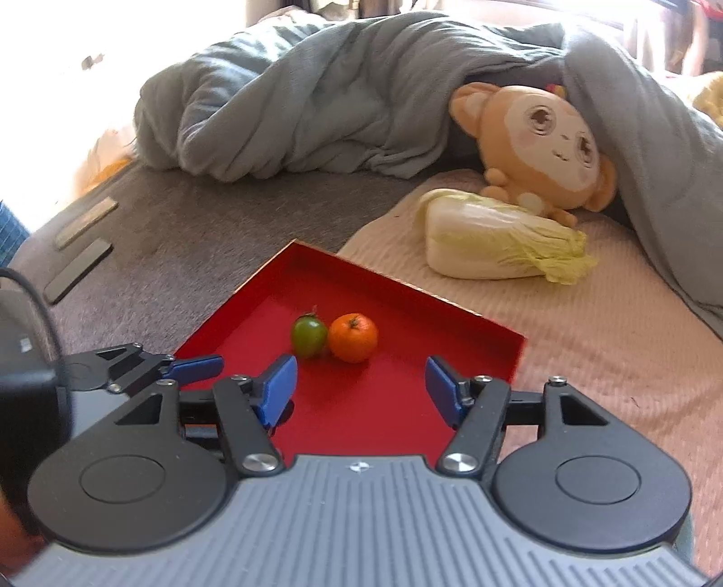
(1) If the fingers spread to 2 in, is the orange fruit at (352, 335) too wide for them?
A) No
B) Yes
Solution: A) No
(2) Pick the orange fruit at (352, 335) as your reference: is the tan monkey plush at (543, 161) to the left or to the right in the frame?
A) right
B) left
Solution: A) right
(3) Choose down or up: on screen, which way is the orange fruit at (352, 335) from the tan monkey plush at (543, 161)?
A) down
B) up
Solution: A) down
